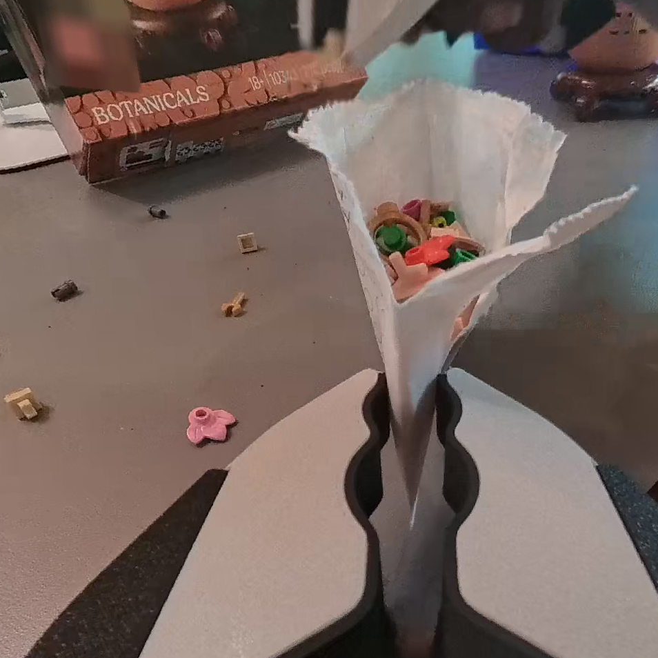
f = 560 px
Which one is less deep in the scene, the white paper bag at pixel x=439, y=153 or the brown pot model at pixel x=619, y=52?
Should be the white paper bag.
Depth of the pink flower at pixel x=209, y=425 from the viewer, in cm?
Approximately 18.7 cm.
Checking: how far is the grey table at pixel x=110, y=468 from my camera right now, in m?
It's about 0.181 m away.
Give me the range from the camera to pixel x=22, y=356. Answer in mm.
Depth: 242 mm.
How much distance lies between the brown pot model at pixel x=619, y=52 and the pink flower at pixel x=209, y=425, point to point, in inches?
roughly 15.1 in
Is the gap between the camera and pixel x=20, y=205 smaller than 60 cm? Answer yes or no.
yes
